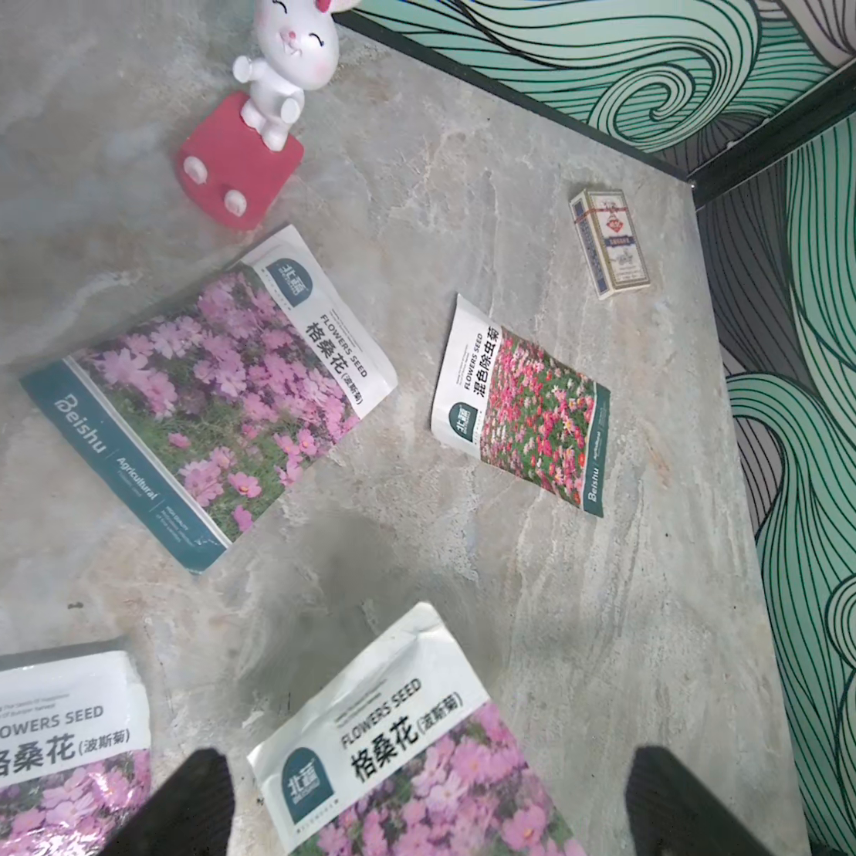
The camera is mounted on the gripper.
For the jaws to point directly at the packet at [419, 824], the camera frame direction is down.
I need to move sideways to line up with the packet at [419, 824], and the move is 0.3 centimetres to the left.
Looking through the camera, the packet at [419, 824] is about 20.3 centimetres away.
